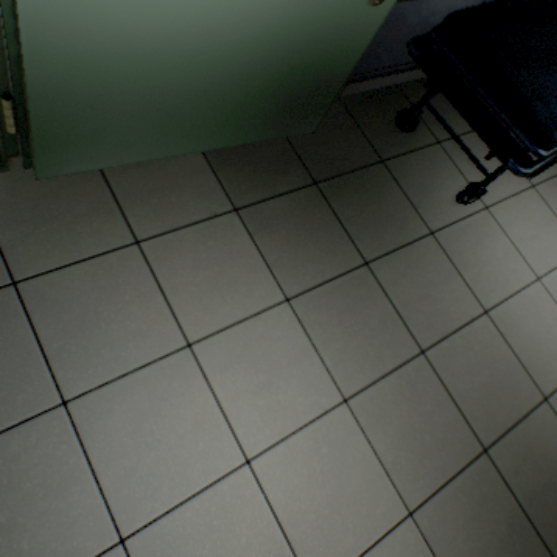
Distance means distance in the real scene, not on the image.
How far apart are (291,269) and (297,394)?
57 centimetres

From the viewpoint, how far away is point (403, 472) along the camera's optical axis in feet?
6.99

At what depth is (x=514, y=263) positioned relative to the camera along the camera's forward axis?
2.88 meters

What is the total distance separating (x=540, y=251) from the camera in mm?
3002

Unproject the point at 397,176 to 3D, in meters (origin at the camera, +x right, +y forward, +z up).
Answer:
(0.68, 2.84, 0.59)

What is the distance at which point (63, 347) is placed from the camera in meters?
1.85

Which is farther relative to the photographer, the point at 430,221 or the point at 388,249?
the point at 430,221

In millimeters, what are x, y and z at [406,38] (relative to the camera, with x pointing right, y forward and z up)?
(726, 2779, 1371)

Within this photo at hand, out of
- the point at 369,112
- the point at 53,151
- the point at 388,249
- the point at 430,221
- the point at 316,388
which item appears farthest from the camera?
the point at 369,112

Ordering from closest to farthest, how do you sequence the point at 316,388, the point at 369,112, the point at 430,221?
the point at 316,388, the point at 430,221, the point at 369,112

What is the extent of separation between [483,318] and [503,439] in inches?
23.6

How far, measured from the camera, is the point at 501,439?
93.1 inches

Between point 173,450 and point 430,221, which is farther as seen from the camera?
point 430,221

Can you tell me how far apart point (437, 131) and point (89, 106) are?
220 centimetres

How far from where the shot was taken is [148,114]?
6.46 ft

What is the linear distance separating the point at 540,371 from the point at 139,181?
222 cm

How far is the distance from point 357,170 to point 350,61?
65cm

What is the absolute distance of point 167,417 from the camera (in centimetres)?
188

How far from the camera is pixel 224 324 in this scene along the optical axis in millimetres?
2114

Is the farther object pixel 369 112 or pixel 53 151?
pixel 369 112

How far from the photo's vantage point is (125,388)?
6.15ft

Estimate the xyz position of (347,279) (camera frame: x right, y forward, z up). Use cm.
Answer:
(33, 243, 0)

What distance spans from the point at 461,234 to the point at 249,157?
1.27 metres
